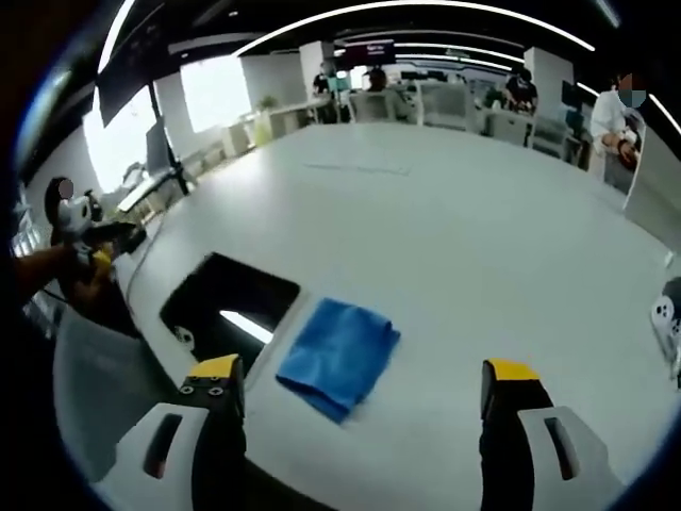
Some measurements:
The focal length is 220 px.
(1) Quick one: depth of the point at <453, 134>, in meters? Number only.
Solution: 0.773
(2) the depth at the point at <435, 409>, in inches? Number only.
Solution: 6.4
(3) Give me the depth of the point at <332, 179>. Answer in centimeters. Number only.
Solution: 50.8
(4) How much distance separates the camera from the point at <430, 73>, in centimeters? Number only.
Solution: 408.2
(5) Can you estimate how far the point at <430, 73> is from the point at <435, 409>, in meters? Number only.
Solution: 6.640
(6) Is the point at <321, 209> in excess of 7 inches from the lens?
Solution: yes
